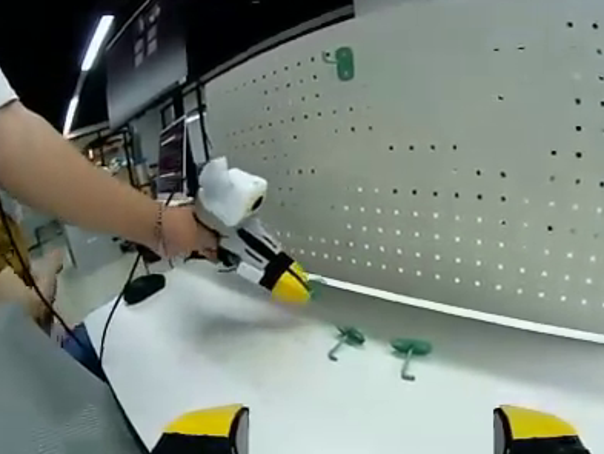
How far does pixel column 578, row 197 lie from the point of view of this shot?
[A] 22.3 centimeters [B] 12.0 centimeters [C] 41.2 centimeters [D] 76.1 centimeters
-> A
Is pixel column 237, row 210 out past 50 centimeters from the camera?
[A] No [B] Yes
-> A
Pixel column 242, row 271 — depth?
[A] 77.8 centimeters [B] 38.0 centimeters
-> B
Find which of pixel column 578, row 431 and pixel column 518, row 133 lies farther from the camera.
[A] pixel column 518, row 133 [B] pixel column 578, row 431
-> A
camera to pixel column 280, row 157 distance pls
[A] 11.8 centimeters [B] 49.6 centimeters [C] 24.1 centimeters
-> B
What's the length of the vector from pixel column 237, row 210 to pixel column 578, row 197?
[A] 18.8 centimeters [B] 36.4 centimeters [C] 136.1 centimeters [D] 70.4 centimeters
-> B
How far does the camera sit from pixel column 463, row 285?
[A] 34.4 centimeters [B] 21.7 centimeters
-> A
